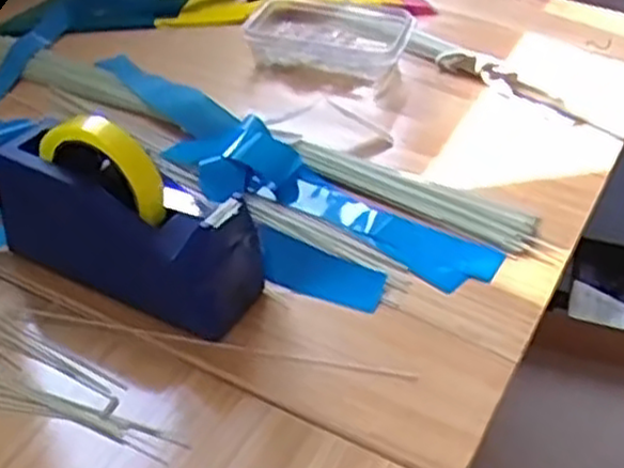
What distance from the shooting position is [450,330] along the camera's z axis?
59.0 centimetres

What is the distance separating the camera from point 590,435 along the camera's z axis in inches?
43.55

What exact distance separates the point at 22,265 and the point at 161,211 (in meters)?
0.150

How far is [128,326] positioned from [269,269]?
11.4 centimetres

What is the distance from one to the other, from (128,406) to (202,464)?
0.211ft

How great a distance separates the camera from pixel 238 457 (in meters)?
0.513

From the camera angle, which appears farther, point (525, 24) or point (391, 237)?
point (525, 24)

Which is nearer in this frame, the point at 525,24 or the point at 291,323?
the point at 291,323

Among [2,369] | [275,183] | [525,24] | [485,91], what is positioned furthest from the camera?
[525,24]

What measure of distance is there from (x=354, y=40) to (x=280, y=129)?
209 millimetres

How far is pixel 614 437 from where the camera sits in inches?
43.78

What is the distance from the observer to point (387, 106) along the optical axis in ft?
2.848

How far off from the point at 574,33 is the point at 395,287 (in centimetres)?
51.8

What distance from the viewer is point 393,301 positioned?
0.611 m

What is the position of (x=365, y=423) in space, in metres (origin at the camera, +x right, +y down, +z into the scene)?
(0.036, 0.126, 0.526)

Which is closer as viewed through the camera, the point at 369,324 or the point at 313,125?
the point at 369,324

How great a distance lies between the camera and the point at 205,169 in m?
0.691

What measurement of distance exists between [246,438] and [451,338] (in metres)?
0.169

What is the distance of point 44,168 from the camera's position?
0.574m

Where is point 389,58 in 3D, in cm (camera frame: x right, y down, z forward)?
(8.1, -18.5, 82.7)

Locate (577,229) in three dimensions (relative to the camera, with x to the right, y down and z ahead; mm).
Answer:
(232, -4, 684)

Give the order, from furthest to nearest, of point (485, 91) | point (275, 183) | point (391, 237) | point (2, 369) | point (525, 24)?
1. point (525, 24)
2. point (485, 91)
3. point (275, 183)
4. point (391, 237)
5. point (2, 369)

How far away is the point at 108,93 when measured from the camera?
2.692 ft
